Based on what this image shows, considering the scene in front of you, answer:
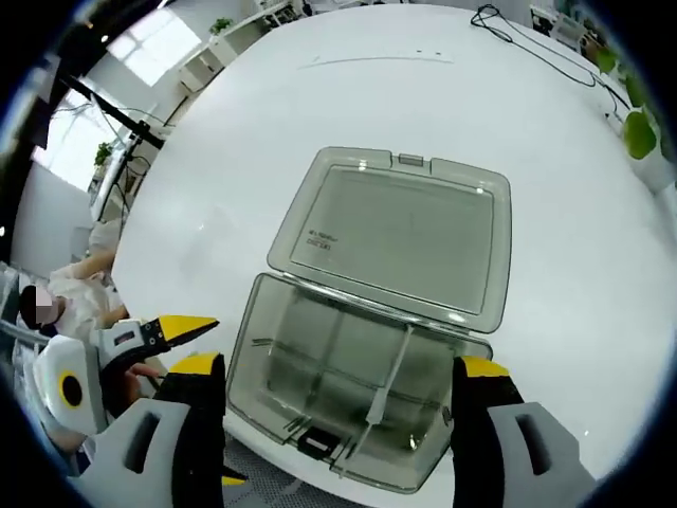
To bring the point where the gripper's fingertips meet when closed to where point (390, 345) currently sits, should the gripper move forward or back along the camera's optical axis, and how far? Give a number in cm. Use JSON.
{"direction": "forward", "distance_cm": 2.8}

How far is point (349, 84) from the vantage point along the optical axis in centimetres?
24.8

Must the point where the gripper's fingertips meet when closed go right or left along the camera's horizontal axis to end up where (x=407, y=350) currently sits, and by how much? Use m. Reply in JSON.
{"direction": "right", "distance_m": 0.046}

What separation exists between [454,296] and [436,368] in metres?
0.06

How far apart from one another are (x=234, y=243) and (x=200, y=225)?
0.08 metres

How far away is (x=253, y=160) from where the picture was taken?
25.7 centimetres

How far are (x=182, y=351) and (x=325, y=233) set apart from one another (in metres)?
0.24

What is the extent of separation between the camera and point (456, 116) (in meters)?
0.18

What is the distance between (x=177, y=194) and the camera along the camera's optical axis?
31.4cm

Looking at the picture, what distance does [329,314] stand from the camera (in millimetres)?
174

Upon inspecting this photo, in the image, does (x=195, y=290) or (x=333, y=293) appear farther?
(x=195, y=290)

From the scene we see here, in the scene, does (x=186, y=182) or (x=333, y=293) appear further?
(x=186, y=182)

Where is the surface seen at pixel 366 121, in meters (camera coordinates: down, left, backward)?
(-0.156, -0.030, -0.217)

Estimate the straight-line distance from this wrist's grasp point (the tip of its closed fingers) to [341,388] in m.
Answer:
0.05

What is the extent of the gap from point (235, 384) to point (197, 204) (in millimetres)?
258

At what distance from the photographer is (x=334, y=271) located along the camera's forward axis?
0.15 m

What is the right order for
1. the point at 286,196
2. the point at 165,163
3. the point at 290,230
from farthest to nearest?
1. the point at 165,163
2. the point at 286,196
3. the point at 290,230

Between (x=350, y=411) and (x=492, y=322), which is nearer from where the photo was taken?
(x=492, y=322)

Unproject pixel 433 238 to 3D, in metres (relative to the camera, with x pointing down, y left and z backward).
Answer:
(-0.014, -0.063, -0.142)

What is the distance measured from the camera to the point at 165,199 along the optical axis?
0.33 meters

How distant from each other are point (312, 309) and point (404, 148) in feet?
0.56

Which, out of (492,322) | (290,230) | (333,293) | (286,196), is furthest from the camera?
(286,196)

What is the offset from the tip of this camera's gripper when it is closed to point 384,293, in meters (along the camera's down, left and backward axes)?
(-0.041, -0.023, -0.007)

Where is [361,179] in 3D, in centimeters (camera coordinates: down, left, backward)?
(-6.4, -1.7, -17.0)

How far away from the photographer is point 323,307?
0.18 m

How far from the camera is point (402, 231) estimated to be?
14.9 centimetres

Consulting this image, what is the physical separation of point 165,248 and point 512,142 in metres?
0.49
